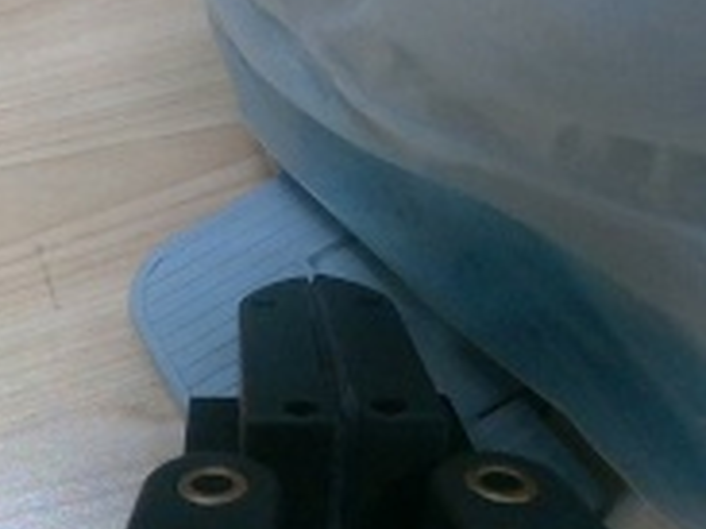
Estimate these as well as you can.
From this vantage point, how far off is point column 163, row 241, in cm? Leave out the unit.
14.4
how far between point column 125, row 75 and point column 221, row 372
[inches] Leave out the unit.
3.4
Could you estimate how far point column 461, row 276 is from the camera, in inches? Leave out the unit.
4.2
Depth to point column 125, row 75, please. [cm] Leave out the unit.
17.4
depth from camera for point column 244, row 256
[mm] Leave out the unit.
133
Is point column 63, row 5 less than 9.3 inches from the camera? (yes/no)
yes
